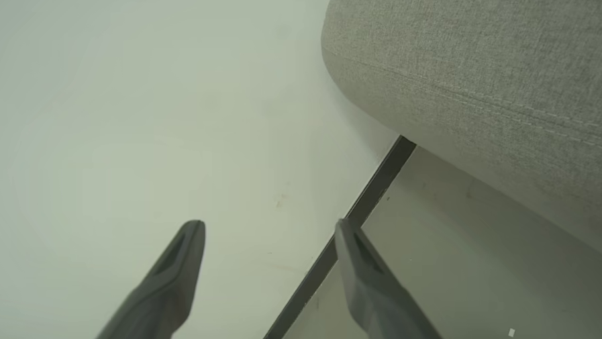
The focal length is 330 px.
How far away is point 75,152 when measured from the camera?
506mm

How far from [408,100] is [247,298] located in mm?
614

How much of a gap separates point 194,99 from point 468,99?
1.355 feet

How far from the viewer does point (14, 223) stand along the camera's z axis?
51.9cm

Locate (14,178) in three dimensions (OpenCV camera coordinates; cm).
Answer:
(-45.8, 1.2, 49.1)

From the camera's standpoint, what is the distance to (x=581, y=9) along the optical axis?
0.549 ft

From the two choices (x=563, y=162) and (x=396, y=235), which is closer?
(x=563, y=162)

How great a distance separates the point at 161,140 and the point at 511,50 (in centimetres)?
48.6

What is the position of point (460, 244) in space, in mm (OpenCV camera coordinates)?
(258, 122, 531)

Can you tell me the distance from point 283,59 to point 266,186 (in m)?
0.22

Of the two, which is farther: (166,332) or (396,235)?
(396,235)

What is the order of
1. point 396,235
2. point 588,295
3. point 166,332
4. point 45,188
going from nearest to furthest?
point 166,332
point 588,295
point 45,188
point 396,235

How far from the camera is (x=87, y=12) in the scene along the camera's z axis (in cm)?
44.0

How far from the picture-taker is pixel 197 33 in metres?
0.49

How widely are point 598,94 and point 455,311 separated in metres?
0.43

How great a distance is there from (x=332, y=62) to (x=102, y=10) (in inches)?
12.22

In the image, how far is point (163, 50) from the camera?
0.49 meters

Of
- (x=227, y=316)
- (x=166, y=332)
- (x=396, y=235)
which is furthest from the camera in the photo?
(x=227, y=316)

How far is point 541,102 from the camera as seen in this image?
184 mm

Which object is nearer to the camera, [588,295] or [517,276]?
[588,295]

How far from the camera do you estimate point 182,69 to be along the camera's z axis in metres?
0.51

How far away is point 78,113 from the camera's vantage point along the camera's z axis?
48.6 centimetres

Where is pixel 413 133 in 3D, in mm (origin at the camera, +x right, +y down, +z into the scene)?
(113, -35, 346)
